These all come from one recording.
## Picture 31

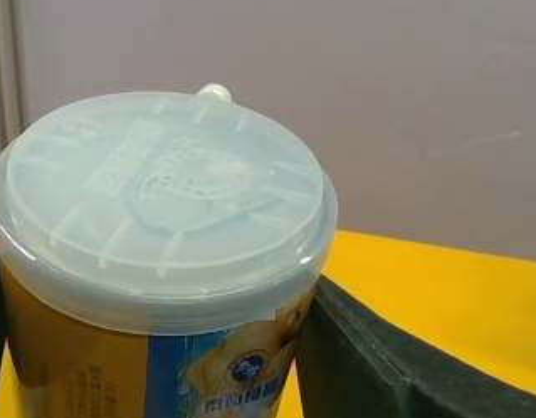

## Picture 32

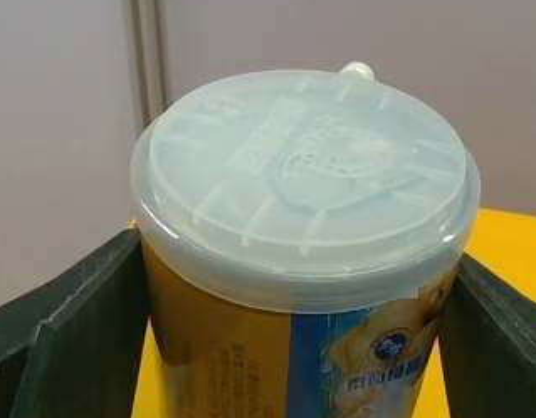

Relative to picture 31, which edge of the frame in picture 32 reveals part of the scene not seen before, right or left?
left

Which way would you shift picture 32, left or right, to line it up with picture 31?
left

